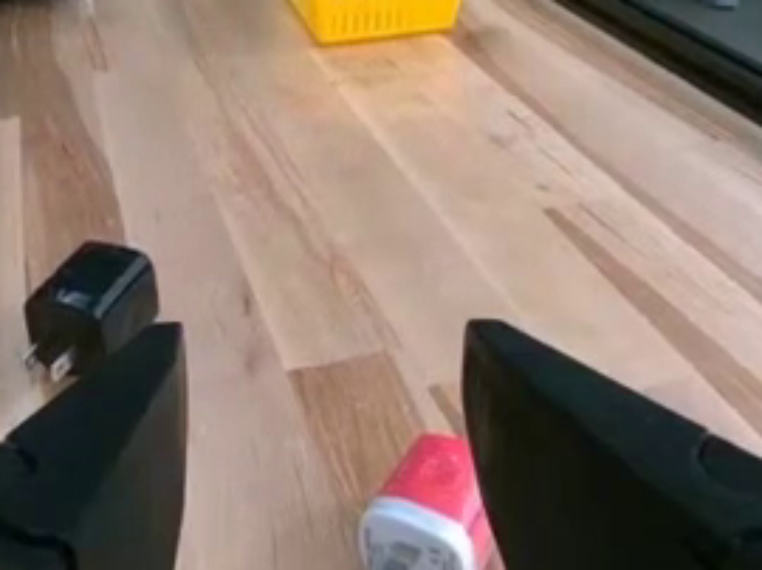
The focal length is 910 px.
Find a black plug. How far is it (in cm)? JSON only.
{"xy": [88, 308], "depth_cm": 30.8}
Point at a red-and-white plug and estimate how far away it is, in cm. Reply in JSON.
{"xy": [421, 534], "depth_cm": 22.1}
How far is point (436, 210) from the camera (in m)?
0.414
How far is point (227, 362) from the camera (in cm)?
33.1
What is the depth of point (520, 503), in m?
0.088
